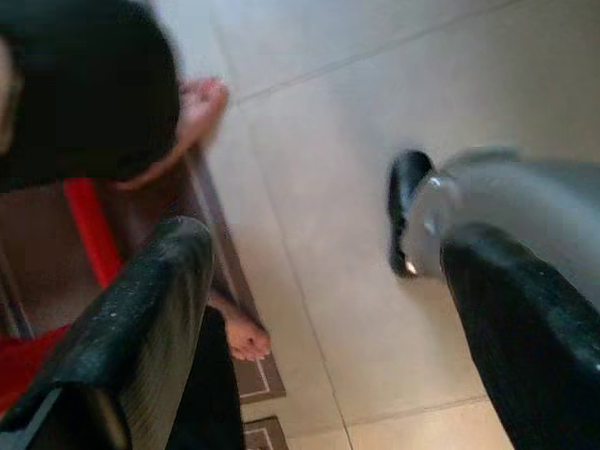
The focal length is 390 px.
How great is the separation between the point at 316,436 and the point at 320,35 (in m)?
0.671

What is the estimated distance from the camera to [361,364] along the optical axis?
66.1cm

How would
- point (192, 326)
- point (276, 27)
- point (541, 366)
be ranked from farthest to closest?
point (276, 27) → point (192, 326) → point (541, 366)

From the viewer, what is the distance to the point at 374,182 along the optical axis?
1.992 ft

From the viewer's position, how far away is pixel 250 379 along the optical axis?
69.9cm

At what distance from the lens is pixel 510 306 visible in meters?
0.072

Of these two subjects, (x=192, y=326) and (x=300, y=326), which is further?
(x=300, y=326)

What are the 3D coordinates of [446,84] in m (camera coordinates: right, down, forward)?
(0.218, -0.208, 0.574)

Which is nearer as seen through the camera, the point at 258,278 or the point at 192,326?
the point at 192,326

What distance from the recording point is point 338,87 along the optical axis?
0.598 meters

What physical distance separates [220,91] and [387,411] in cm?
60.0

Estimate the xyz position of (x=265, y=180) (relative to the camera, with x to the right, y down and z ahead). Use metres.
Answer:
(-0.056, -0.072, 0.634)

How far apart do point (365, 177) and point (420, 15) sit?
25.0 centimetres

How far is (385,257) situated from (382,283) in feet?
0.143

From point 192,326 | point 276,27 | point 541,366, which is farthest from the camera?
point 276,27

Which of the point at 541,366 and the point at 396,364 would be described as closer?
the point at 541,366

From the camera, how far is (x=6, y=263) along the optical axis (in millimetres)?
728

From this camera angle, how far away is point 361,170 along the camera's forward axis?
0.608 meters

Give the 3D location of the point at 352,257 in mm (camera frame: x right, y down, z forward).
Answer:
(85, 52, 631)

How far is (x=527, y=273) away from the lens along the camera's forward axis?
7.1 centimetres

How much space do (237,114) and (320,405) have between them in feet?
1.683

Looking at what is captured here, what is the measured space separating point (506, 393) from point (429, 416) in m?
0.672

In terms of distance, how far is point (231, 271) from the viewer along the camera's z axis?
0.669 m
